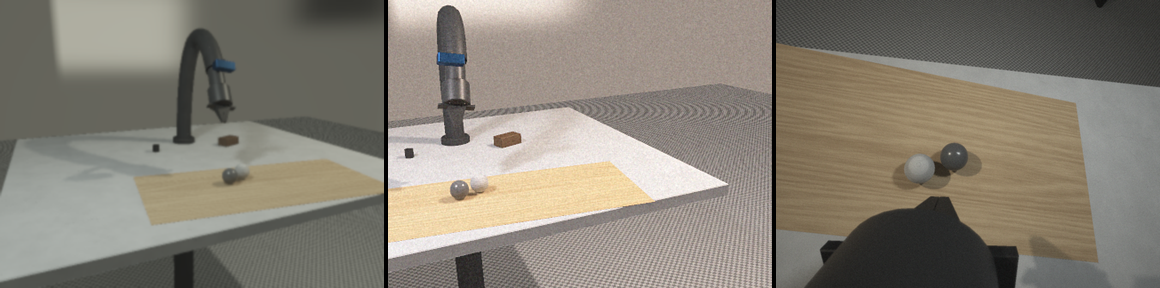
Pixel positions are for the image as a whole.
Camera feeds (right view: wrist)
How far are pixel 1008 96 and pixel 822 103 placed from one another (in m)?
0.326

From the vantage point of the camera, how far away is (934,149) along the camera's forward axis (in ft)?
0.989

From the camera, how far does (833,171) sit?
265mm

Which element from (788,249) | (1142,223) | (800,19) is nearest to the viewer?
(788,249)

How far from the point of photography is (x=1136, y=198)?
12.92 inches

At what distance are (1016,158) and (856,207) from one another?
0.254 metres

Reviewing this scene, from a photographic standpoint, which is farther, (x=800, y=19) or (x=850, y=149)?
(x=800, y=19)

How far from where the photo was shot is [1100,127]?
0.375 meters

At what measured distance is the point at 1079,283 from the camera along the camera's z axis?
0.263 meters

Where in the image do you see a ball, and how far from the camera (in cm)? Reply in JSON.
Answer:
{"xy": [919, 168], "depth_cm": 24.4}

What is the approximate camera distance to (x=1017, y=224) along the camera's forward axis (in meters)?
0.278

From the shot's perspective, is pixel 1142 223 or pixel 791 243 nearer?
pixel 791 243

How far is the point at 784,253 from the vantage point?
22.4cm

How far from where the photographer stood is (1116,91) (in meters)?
0.421

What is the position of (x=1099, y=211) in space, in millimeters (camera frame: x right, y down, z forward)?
(220, 113, 308)

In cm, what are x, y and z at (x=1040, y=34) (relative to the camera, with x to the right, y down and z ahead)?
(66.6, -100.9, 169.1)

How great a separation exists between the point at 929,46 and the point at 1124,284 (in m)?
1.594

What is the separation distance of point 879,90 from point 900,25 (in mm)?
1463
